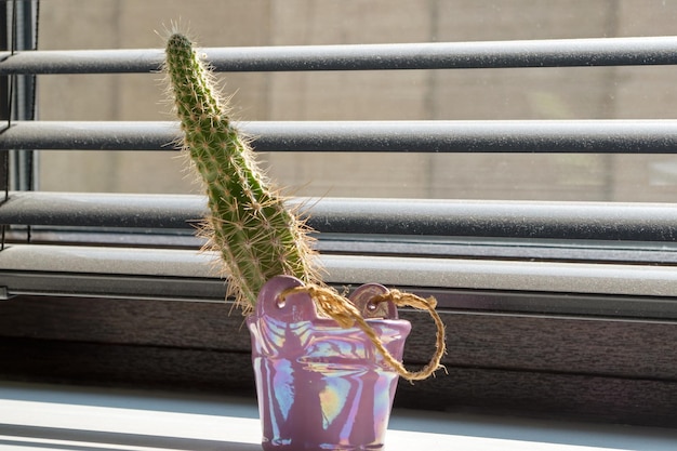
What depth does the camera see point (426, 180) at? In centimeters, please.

about 67.6 centimeters

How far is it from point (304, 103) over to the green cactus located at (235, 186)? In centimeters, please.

about 17.5 centimeters

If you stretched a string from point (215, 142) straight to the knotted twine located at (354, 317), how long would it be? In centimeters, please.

about 8.0 centimeters

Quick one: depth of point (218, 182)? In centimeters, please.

about 52.2 centimeters

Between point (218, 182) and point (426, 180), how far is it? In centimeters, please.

about 17.4 centimeters

